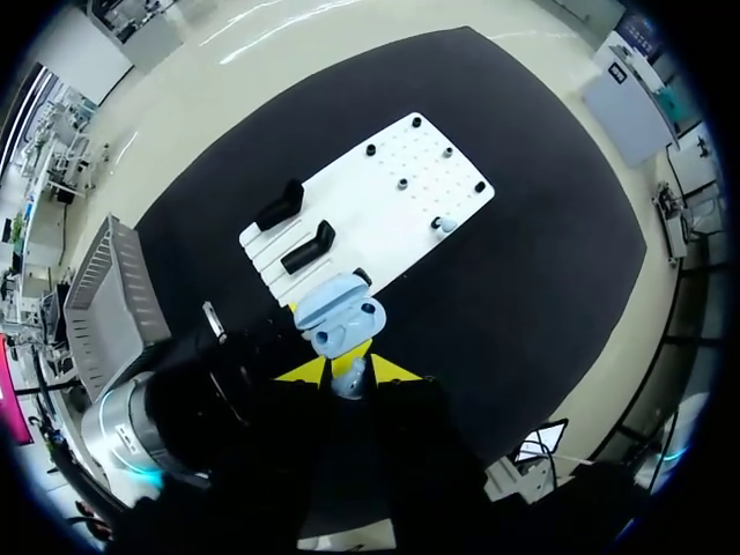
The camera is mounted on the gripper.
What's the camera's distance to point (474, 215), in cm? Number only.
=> 27.2
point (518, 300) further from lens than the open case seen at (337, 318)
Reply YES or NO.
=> YES
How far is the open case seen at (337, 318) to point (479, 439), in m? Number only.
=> 0.294
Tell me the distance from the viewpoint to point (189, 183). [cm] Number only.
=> 30.8
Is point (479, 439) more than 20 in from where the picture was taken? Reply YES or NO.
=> NO
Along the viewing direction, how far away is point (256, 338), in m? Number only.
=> 0.275
